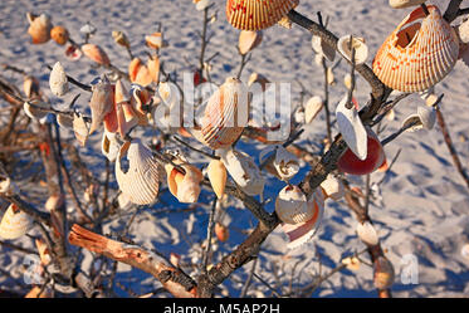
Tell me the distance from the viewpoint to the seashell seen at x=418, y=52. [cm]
53.6
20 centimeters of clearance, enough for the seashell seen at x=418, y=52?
Yes.
